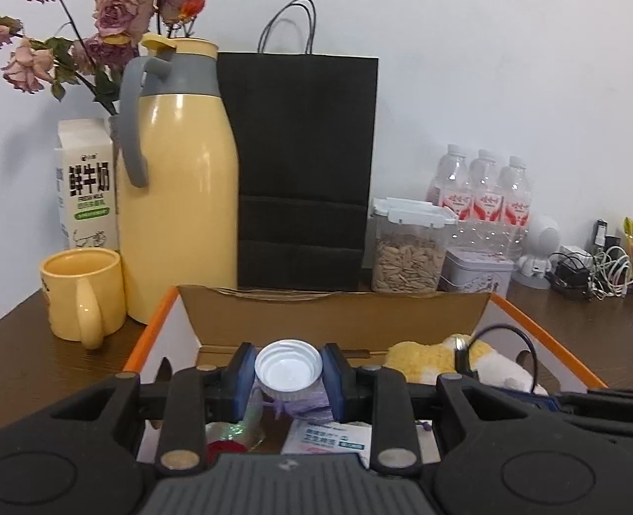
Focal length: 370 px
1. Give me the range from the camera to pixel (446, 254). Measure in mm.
557
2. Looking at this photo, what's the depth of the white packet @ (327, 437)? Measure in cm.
19.5
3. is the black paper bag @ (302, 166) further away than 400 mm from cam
yes
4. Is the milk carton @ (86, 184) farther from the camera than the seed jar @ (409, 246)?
no
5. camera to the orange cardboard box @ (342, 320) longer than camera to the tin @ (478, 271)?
no
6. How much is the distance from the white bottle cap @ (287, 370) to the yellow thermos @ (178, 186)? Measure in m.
0.263
